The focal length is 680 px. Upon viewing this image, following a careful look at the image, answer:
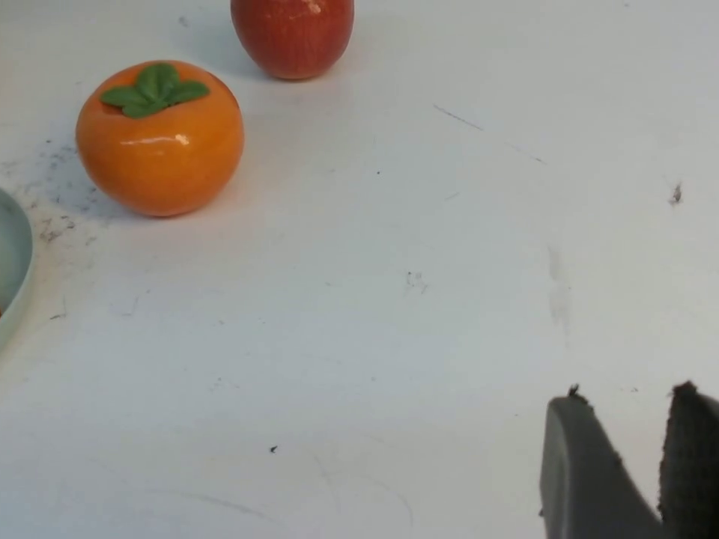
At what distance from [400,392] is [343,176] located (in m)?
0.154

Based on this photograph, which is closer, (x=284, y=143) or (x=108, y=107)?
(x=108, y=107)

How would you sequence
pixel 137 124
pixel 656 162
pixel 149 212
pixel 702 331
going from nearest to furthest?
1. pixel 702 331
2. pixel 137 124
3. pixel 149 212
4. pixel 656 162

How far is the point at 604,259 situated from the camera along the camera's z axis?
324mm

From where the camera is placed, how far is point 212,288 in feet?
1.042

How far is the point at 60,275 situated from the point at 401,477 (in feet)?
0.638

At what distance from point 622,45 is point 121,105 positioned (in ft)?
1.157

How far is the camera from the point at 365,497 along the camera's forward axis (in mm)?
236

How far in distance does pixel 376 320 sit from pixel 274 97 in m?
0.216

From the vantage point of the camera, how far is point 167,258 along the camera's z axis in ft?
1.097

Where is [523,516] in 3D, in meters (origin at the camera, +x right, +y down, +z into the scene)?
(0.056, 0.084, 0.229)

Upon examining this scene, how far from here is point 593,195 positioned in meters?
0.361

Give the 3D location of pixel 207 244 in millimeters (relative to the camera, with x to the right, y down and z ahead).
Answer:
(-77, -13, 342)

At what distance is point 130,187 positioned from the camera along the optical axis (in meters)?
0.330

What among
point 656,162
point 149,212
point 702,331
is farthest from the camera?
point 656,162

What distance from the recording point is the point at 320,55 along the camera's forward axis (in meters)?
0.447

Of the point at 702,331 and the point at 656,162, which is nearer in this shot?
the point at 702,331

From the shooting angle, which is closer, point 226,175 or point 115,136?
point 115,136

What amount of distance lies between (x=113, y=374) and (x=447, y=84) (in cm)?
29.1

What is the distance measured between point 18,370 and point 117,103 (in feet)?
0.442

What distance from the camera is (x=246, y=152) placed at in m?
0.405

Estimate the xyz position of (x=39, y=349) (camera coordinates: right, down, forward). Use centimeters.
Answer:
(-13.7, 3.5, 29.3)

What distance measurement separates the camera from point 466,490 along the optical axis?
0.777 feet
